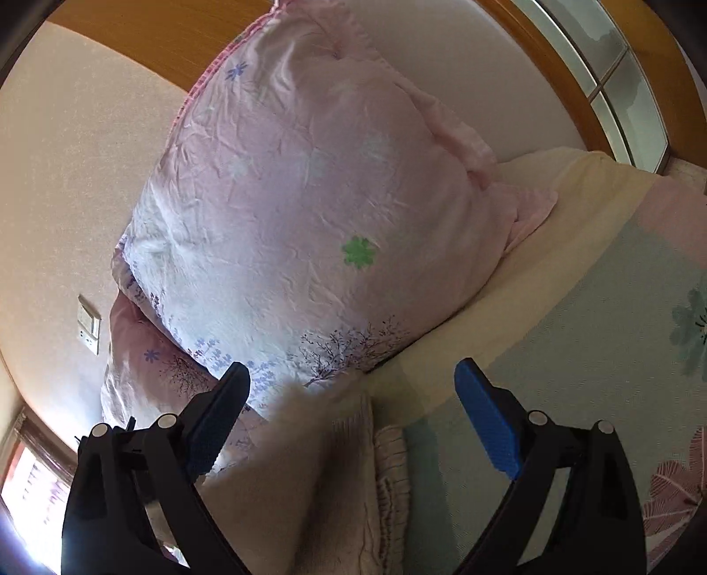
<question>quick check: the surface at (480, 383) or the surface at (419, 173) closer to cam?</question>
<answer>surface at (480, 383)</answer>
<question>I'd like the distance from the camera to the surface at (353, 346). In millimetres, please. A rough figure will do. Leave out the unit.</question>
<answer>248</answer>
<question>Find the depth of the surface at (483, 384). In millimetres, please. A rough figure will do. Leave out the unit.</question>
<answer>88</answer>
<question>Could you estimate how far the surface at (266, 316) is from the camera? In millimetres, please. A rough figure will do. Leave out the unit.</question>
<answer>220</answer>
